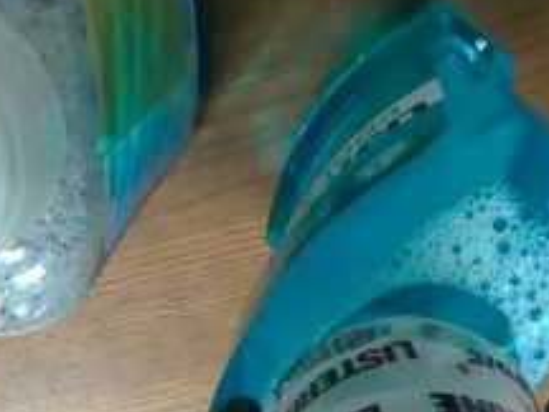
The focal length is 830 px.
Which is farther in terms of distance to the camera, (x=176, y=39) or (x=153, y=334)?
(x=153, y=334)

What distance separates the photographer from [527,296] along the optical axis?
10.9 centimetres

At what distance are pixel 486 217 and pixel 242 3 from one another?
0.135 meters

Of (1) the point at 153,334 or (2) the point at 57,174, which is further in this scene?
(1) the point at 153,334

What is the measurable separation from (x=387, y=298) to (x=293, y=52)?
0.133 m

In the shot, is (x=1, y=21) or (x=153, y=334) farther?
(x=153, y=334)

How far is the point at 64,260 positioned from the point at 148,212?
0.108 m

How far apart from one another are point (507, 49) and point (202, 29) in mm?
84

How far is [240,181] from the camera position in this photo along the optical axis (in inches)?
9.61

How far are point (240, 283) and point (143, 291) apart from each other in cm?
2.9

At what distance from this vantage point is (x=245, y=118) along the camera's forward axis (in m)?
0.237

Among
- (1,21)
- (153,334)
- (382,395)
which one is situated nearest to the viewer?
(382,395)

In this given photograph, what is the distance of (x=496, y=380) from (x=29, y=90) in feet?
0.254

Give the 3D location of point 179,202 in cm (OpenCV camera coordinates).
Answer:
(-2.7, -0.2, 24.9)

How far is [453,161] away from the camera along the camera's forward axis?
115 millimetres

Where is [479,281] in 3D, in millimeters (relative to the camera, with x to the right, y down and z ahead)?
(27, 10, 109)

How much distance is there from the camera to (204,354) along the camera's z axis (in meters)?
0.265

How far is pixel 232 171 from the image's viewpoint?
0.243 m

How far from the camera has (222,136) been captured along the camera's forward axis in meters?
0.240

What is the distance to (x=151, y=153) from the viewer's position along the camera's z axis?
6.95 inches

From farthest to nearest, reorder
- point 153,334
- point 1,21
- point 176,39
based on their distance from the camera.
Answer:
point 153,334
point 176,39
point 1,21

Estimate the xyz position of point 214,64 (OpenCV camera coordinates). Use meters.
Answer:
(-0.016, -0.039, 0.233)

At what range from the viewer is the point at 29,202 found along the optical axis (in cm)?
12.8
